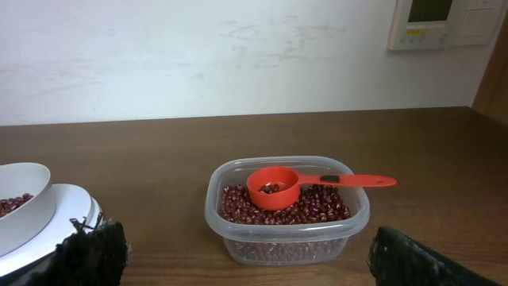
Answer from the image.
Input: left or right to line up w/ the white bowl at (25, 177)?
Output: It's left for the white bowl at (25, 177).
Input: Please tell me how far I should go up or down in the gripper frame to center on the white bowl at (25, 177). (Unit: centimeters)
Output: In the tool frame, the vertical correction needed to align with the white bowl at (25, 177) is 9.6 cm down.
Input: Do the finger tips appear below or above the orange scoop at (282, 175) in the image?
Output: The finger tips appear below the orange scoop at (282, 175) in the image.
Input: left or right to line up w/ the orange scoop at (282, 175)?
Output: It's right for the orange scoop at (282, 175).
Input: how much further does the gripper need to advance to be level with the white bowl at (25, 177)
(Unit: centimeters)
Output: About 18.9 cm.
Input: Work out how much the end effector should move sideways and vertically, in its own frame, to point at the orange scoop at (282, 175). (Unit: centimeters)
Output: The gripper should go 3.6 cm to the right and 9.2 cm down.
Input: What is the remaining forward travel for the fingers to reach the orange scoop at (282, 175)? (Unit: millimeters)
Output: About 190 mm along the axis.
